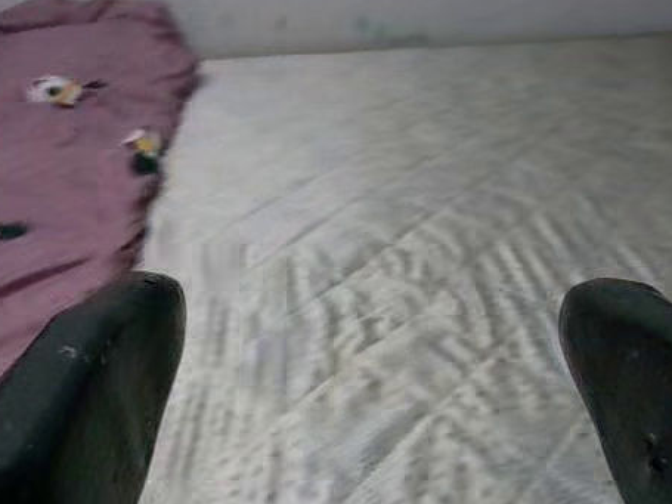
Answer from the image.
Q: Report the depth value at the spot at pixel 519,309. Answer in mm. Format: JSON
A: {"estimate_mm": 620}
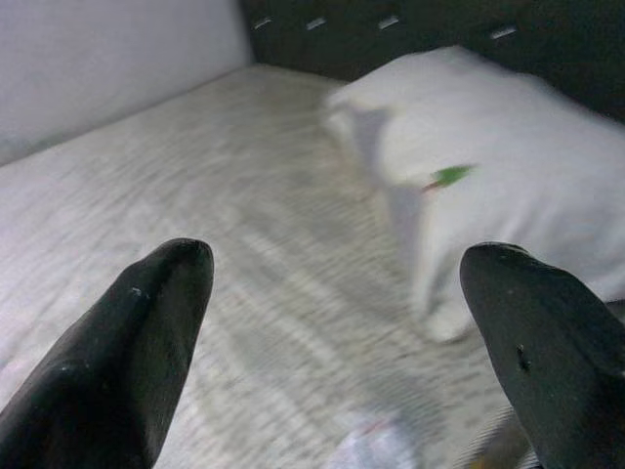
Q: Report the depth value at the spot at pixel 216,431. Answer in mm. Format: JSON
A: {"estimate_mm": 429}
